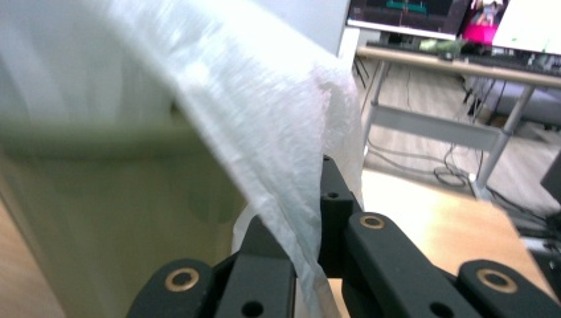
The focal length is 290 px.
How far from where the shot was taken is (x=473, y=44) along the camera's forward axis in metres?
1.529

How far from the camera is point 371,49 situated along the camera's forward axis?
1462 mm

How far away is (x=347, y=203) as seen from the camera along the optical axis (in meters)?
0.079

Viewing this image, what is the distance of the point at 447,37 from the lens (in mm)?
1576

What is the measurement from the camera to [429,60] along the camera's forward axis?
1.340 meters

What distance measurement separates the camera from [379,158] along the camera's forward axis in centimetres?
205.1

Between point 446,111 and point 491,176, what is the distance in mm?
1550

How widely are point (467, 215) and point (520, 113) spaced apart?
5.059ft

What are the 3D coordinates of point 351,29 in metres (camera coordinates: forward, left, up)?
(1.828, -0.456, 0.821)

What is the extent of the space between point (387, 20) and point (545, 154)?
2095 mm

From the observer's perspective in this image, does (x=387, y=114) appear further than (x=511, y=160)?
No

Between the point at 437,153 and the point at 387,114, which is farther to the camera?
the point at 437,153

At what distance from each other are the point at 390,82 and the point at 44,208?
15.878ft

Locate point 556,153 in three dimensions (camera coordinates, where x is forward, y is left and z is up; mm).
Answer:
(2566, -2481, 50)

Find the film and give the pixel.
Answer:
(252, 100)

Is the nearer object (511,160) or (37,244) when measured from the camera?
(37,244)

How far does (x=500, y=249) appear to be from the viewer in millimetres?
372

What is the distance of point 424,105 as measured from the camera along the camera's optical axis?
11.465 feet
